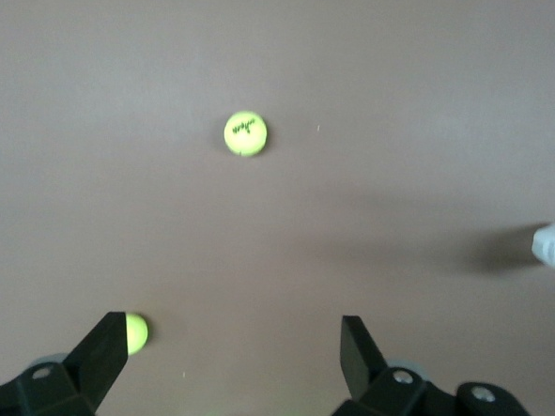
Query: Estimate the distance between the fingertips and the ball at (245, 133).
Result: From the end effector fingertips to the ball at (245, 133) it is 17.2 in.
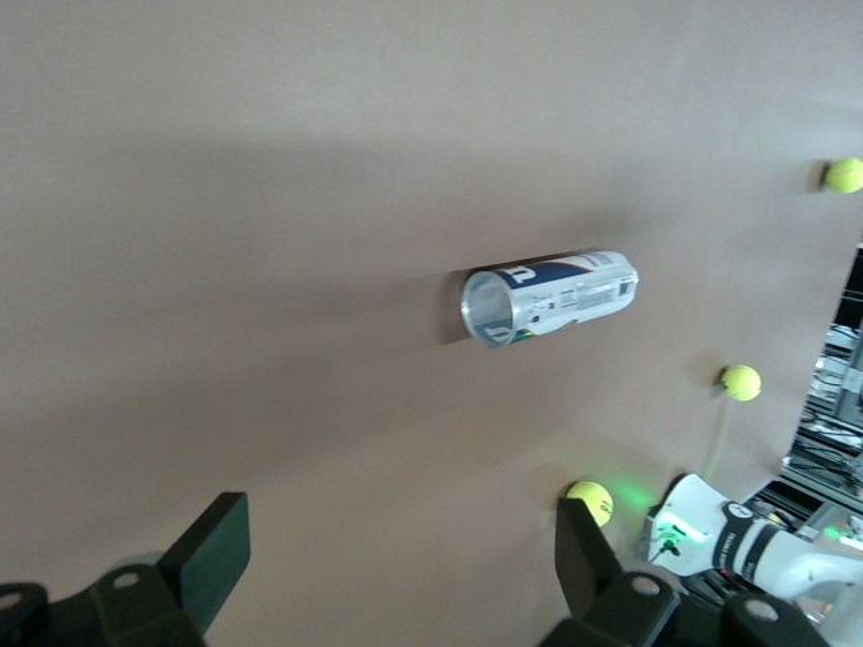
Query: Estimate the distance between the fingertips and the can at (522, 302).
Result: From the end effector fingertips to the can at (522, 302) it is 13.6 in.
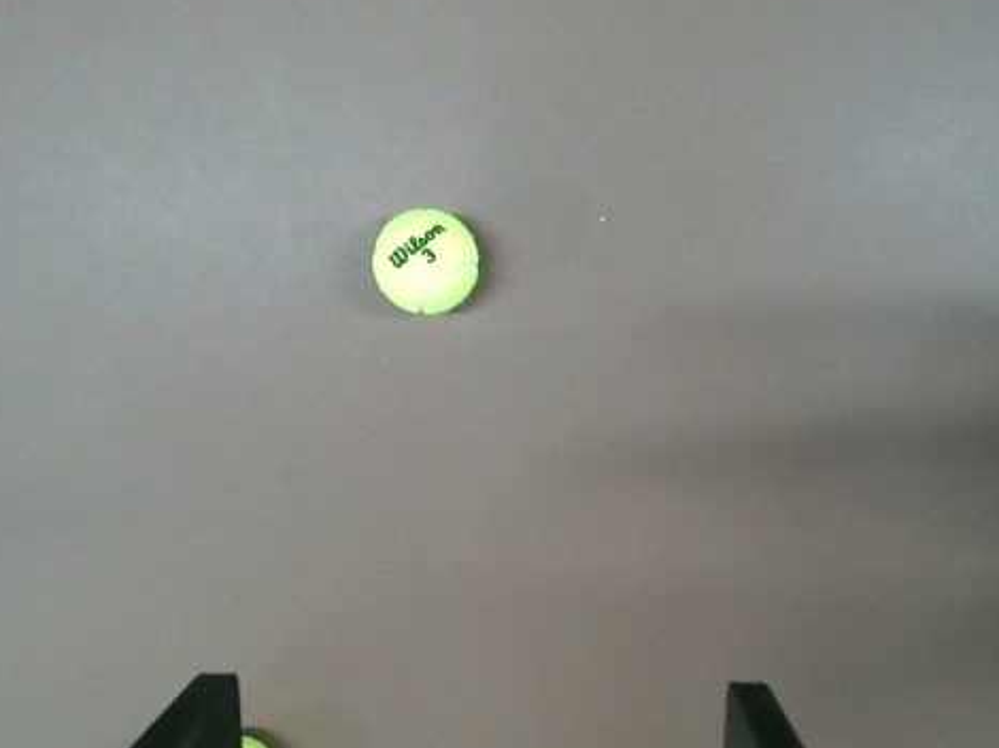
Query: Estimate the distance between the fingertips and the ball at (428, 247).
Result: From the end effector fingertips to the ball at (428, 247) it is 15.6 in.
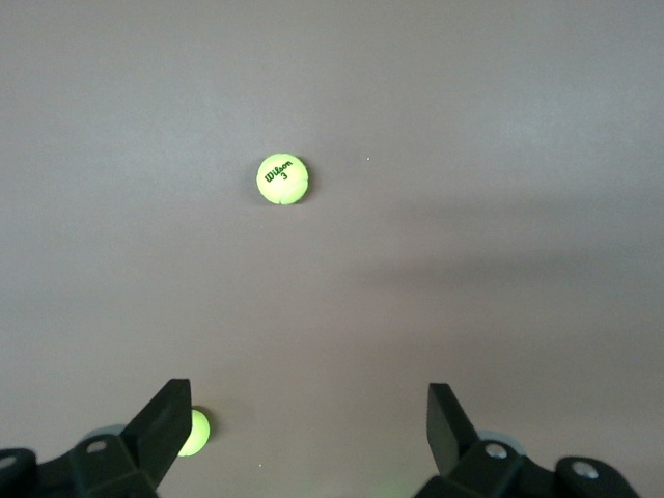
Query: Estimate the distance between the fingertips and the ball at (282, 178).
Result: From the end effector fingertips to the ball at (282, 178) it is 15.6 in.
